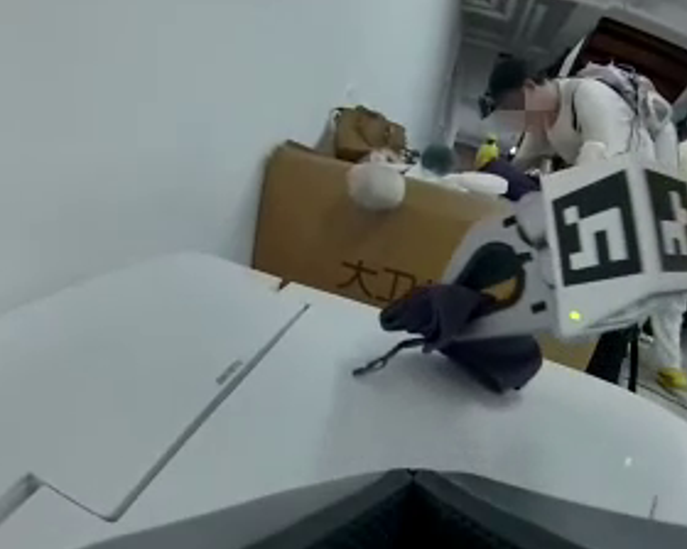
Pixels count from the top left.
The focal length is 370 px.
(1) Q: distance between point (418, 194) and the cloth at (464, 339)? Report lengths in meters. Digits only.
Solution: 0.481
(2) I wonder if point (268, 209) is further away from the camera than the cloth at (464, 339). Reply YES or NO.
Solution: YES.
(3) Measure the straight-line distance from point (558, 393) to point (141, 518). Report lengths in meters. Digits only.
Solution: 0.360
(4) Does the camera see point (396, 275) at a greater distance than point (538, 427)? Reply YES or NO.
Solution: YES.
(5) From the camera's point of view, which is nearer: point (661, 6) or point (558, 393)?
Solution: point (558, 393)
